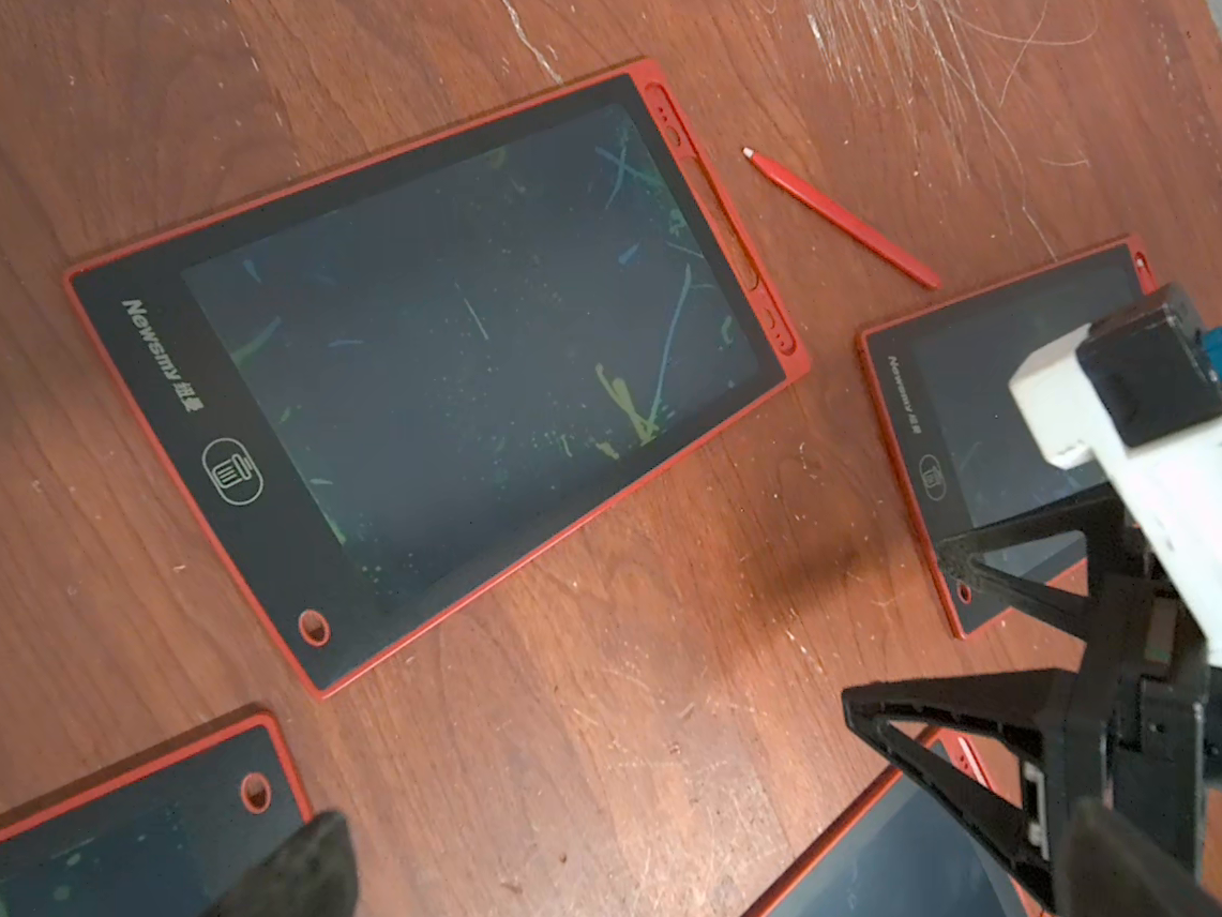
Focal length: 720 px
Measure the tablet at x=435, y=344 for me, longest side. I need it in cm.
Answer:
21.8 centimetres.
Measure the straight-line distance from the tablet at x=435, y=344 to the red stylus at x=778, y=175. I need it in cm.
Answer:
16.5 centimetres.
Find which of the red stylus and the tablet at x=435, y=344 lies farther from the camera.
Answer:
The red stylus.
